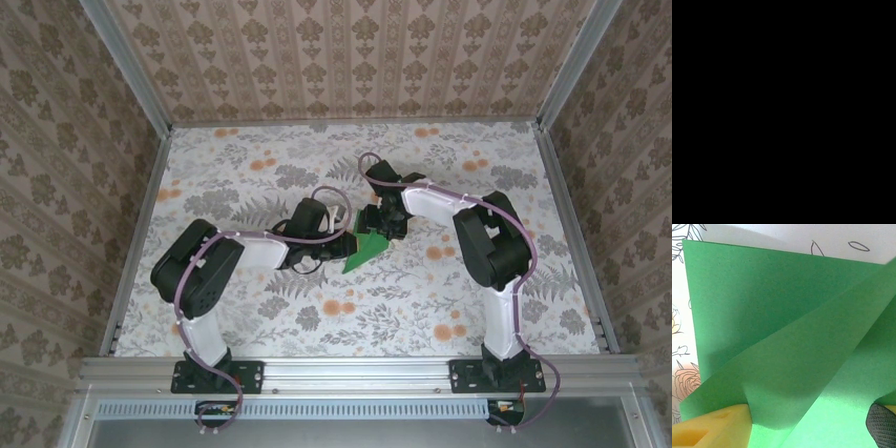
Seen from the wrist camera, the paper at (802, 311) is offset from the fingertips by 0.6 cm left.
The distance from the camera to the paper at (802, 311) is 7.8 cm.
In the tool frame, the up-or-down offset from the tool line to the paper at (802, 311) is 4.6 cm up.
